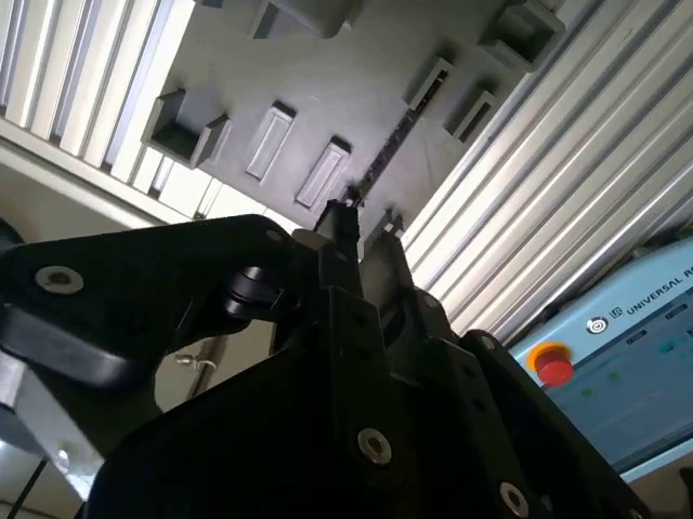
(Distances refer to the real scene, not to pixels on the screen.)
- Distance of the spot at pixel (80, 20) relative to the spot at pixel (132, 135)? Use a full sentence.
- The spot at pixel (80, 20) lies at a distance from the spot at pixel (132, 135) of about 7.9 centimeters.
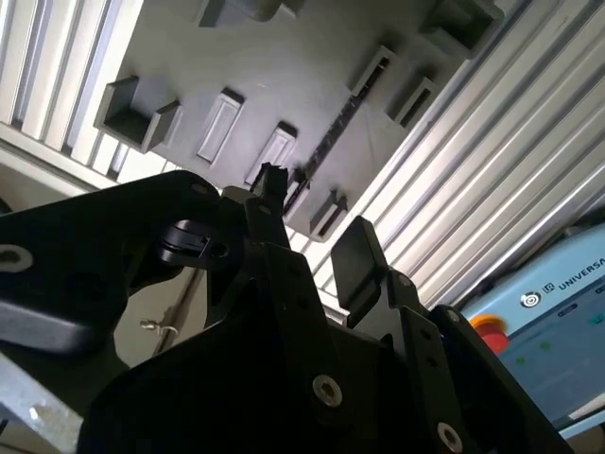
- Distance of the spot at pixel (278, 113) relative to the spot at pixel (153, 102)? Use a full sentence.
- The spot at pixel (278, 113) lies at a distance from the spot at pixel (153, 102) of about 9.4 centimeters.
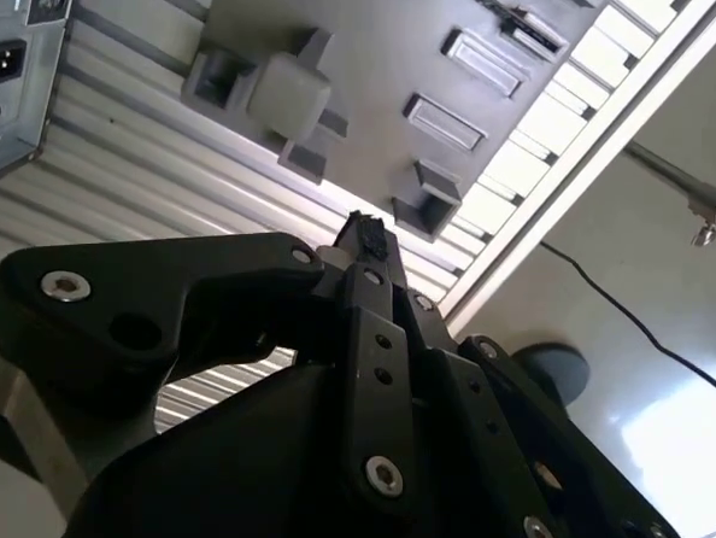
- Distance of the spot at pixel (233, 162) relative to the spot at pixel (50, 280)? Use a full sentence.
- The spot at pixel (233, 162) lies at a distance from the spot at pixel (50, 280) of about 30.5 centimeters.
